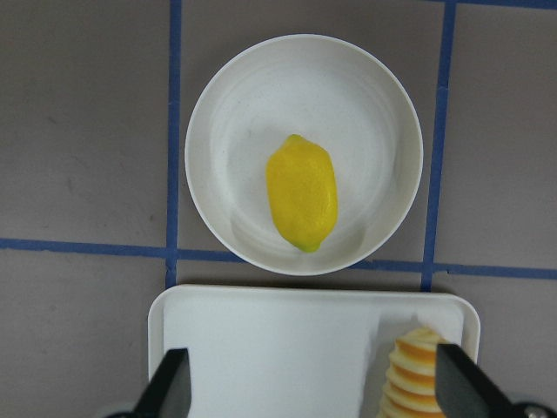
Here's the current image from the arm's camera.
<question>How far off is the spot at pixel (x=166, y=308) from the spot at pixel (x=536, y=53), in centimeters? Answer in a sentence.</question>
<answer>The segment joining the spot at pixel (x=536, y=53) and the spot at pixel (x=166, y=308) has a length of 40.4 centimetres.</answer>
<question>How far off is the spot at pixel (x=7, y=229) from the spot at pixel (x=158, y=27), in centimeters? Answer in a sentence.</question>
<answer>The segment joining the spot at pixel (x=158, y=27) and the spot at pixel (x=7, y=229) has a length of 23.1 centimetres.</answer>
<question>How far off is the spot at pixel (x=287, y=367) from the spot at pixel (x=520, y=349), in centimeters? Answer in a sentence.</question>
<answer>The segment joining the spot at pixel (x=520, y=349) and the spot at pixel (x=287, y=367) has a length of 22.6 centimetres.</answer>
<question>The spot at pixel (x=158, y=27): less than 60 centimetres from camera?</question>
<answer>Yes</answer>
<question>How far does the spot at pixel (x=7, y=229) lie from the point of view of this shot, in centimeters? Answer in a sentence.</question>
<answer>From the viewpoint of this photo, the spot at pixel (x=7, y=229) is 37.0 centimetres away.</answer>
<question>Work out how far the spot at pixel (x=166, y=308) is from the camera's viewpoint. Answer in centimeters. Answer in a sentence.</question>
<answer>The camera sees the spot at pixel (x=166, y=308) at a depth of 37.9 centimetres.</answer>
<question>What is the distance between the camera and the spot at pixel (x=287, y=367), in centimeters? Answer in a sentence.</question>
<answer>The spot at pixel (x=287, y=367) appears at a camera distance of 38.8 centimetres.</answer>
